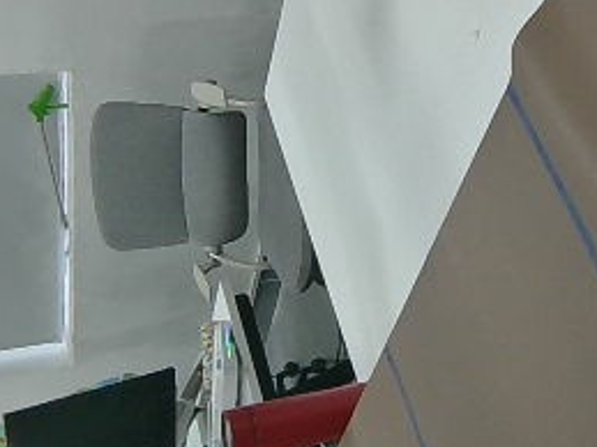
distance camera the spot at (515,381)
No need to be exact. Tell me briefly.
Somewhere near 0.8 m.

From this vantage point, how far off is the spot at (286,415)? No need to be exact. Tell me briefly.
Roughly 1.3 m.

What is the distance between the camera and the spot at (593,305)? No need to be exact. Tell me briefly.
About 0.7 m from the camera.

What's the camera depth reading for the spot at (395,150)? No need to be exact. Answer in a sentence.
It's about 1.3 m away.

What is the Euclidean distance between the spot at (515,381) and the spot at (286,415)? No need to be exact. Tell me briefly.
About 0.5 m, straight-line.

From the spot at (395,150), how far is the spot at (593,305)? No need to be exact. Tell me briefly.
Around 0.6 m.

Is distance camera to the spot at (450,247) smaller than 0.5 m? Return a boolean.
false

